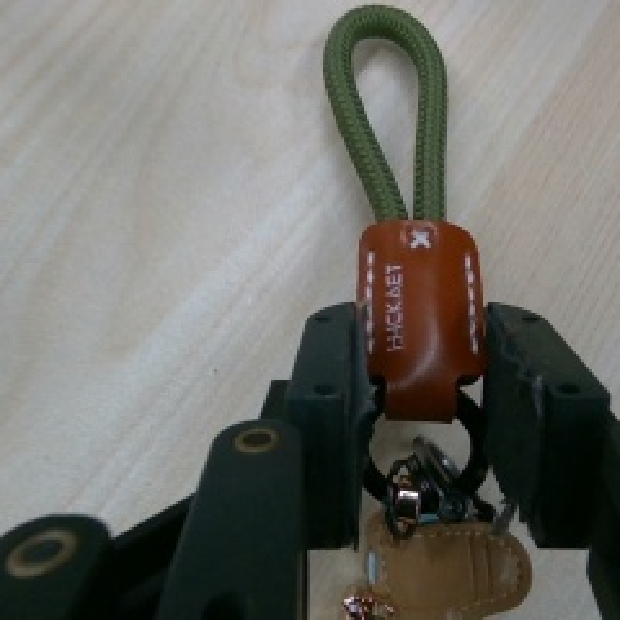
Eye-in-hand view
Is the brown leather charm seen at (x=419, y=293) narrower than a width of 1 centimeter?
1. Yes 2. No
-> 2
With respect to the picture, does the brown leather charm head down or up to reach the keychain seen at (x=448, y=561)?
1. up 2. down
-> 2
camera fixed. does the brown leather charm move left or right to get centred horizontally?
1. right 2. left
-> 2
